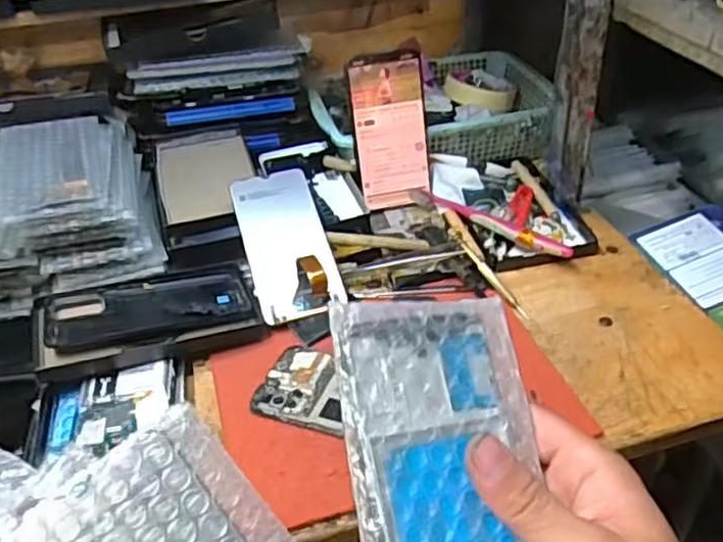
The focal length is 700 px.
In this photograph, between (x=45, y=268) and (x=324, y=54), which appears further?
(x=324, y=54)

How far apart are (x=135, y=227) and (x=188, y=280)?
66mm

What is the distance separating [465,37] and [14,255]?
1.852 feet

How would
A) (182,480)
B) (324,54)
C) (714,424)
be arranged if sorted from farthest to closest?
(324,54) → (714,424) → (182,480)

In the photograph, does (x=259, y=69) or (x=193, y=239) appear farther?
(x=259, y=69)

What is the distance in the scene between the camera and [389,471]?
0.282m

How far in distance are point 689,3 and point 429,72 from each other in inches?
14.45

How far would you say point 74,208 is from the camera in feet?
1.863

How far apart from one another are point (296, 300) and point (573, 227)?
0.918 feet

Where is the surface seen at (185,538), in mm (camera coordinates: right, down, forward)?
(-68, 103, 275)

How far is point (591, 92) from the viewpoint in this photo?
2.113 ft

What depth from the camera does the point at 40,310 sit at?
58.2 cm

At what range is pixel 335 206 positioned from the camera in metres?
0.712

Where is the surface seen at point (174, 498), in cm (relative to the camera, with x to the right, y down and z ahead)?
(-7.3, 8.9, 27.8)

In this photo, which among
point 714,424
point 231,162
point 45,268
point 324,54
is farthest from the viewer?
point 324,54

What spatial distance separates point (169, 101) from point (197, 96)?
0.030 metres

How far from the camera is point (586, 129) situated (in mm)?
667

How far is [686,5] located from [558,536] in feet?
1.406

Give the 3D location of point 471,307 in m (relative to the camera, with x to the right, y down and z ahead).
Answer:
(0.050, 0.017, 0.320)

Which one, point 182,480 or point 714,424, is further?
point 714,424

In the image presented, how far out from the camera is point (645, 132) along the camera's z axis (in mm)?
999

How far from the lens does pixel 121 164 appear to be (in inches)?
25.36

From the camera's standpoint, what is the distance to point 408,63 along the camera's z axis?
0.671 metres
